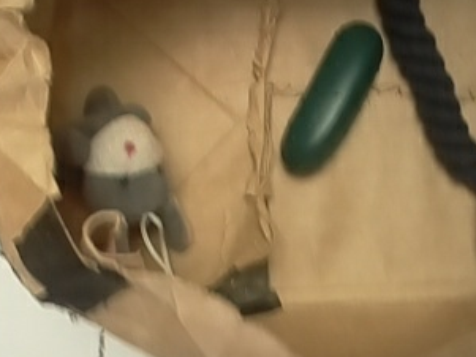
Q1. If I'm looking through this camera, how far away is the grey plush mouse near [127, 168]? Report lengths in m. Roughly is fine.
A1. 0.20 m

Q2. If I'm looking through this camera, how far away is the plastic pickle near [334, 98]? Report lengths in m. Roughly is fine.
A2. 0.22 m

Q3. How long is the plastic pickle near [334, 98], as best you can tell? Report lengths in m. Roughly is fine.
A3. 0.07 m

Q4. Measured side to side, is the plastic pickle near [334, 98] larger than 0.01 m? True or false?
A4. True

